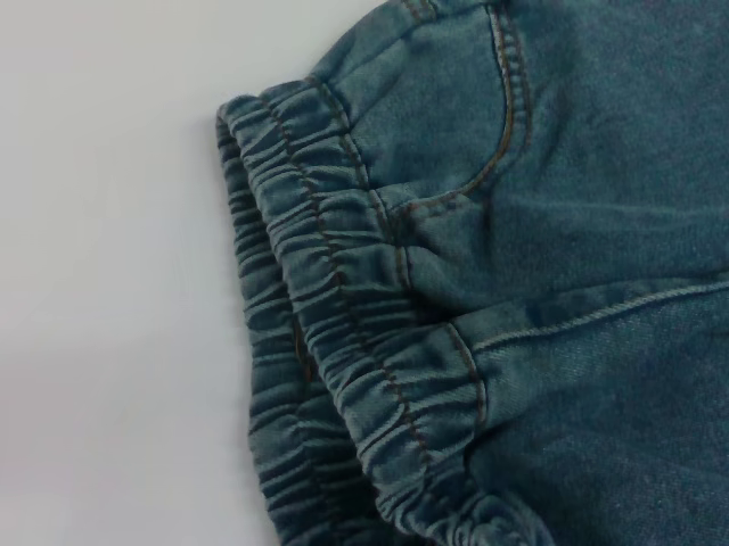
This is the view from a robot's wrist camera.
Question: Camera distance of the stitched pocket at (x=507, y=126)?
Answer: About 0.281 metres.

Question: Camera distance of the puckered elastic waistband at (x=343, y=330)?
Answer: About 0.235 metres.

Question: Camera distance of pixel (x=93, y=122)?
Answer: About 0.283 metres.

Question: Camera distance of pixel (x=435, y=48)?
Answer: About 0.287 metres.

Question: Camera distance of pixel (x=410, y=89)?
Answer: About 0.281 metres.

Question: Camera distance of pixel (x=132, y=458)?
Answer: About 0.238 metres.

